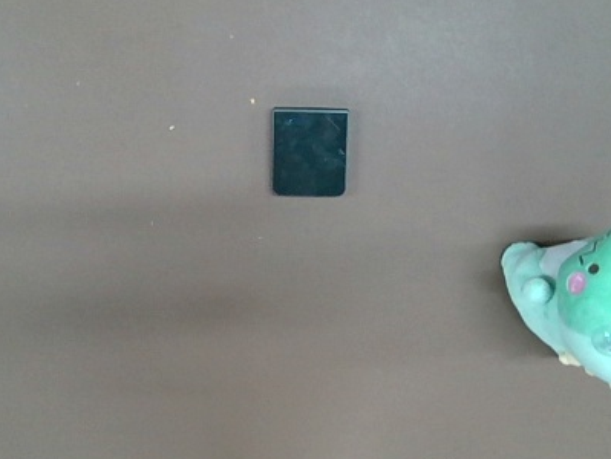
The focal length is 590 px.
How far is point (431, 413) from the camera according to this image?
0.633 metres

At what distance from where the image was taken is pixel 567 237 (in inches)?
23.44

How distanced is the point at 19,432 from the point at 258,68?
47.9cm

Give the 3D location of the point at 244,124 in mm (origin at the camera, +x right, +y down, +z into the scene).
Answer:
(-60, -101, 579)

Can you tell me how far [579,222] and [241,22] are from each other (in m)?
0.381

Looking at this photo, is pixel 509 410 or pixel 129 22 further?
pixel 509 410

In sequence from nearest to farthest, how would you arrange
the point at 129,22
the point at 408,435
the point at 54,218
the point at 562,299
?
the point at 562,299 < the point at 129,22 < the point at 54,218 < the point at 408,435

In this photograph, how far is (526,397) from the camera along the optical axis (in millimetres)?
628

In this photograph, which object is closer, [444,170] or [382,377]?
[444,170]

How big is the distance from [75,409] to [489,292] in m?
0.463

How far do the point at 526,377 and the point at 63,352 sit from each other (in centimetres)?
49.5

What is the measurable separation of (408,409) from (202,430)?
226mm

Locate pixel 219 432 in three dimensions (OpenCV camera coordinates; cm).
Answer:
(-9.5, 22.5, 64.1)

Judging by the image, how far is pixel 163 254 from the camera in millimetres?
604

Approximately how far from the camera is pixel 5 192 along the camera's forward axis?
0.595m

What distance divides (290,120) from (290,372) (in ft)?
0.862

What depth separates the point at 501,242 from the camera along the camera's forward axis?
1.958 ft

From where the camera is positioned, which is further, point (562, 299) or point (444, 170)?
point (444, 170)

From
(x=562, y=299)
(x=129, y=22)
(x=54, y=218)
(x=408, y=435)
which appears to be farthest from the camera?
(x=408, y=435)

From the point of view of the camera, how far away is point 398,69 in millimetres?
568

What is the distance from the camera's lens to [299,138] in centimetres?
57.5

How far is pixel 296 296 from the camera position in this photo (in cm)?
61.0

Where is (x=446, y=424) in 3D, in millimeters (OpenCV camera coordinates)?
(153, 212, 635)
